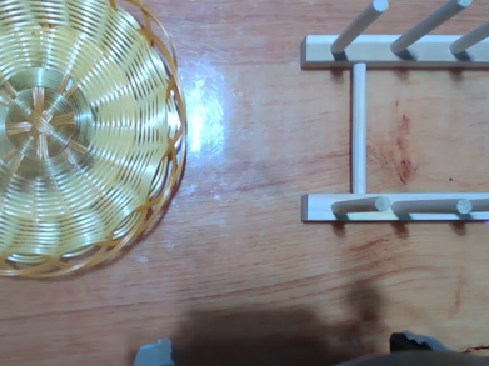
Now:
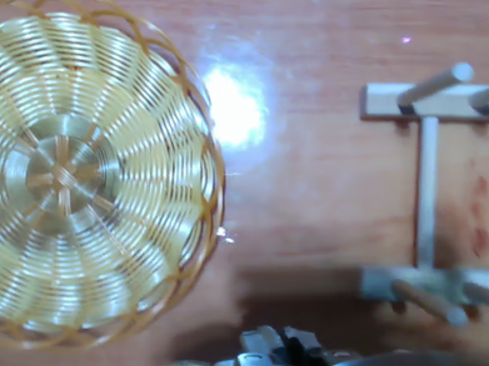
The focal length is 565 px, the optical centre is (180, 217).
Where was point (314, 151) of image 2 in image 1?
[263, 98]
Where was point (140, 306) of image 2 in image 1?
[115, 234]
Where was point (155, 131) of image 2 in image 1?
[123, 81]
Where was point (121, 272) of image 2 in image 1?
[96, 209]
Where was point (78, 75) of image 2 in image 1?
[51, 32]
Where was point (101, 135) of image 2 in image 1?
[75, 86]
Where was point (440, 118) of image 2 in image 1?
[368, 64]
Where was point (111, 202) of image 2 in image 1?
[85, 147]
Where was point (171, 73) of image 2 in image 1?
[137, 26]
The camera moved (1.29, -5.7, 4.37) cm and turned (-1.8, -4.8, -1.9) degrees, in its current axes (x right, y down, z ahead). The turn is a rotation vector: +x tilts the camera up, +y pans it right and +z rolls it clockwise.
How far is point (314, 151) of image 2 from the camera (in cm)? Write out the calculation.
In image 1: (263, 98)
Lens distortion: small
Without the rotation = (263, 98) rotated by (1.8, 4.8, 1.9) degrees = (317, 81)
Parallax in y = 81 - 151 = -70 px
Pixels from centre = 81 - 217 = -136 px
Depth = (focal length * move down - pixels from centre * move ahead) / parallax = (565 * (-5.7) - (-136) * 4.37) / (-70) = (-3220.5 - (-594.32)) / (-70) = -2626.18 / (-70) = 37.5 cm
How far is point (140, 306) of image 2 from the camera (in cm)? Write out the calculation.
In image 1: (115, 234)
Lens distortion: small
Without the rotation = (115, 234) rotated by (1.8, 4.8, 1.9) degrees = (162, 215)
Parallax in y = 215 - 306 = -91 px
Pixels from centre = 215 - 217 = -2 px
Depth = (focal length * move down - pixels from centre * move ahead) / parallax = (565 * (-5.7) - (-2) * 4.37) / (-91) = (-3220.5 - (-8.74)) / (-91) = -3211.76 / (-91) = 35.3 cm
